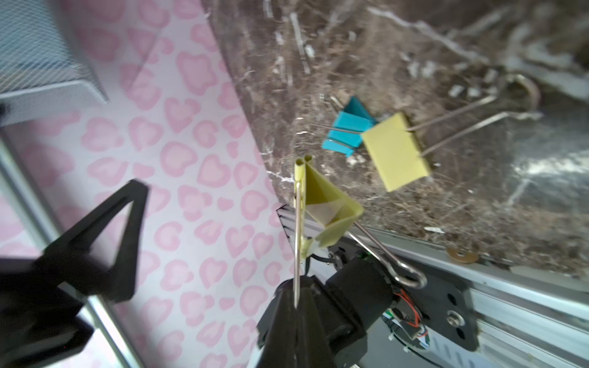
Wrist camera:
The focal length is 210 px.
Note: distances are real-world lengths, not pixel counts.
Please compute the straight-line distance between point [308, 13] and point [493, 257].
9.8 inches
Please compute the straight-line distance between point [229, 326] and point [132, 93].
20.8 inches
Please compute the straight-line distance between point [527, 175] and point [164, 159].
20.5 inches
Camera-to-point [408, 355] range?
11.1 inches
